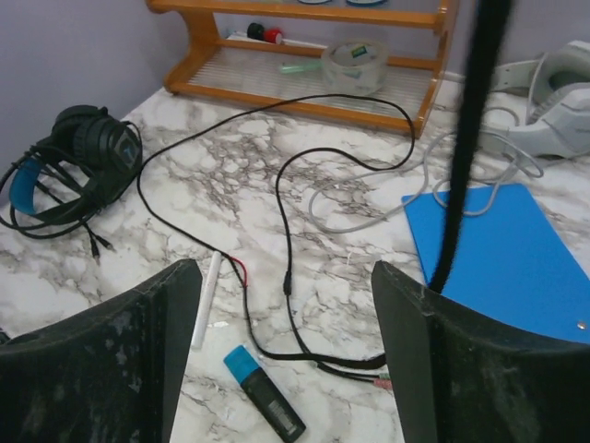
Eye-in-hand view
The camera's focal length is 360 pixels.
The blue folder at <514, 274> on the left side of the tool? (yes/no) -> no
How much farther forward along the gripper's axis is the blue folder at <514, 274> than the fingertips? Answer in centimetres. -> 12.6 cm
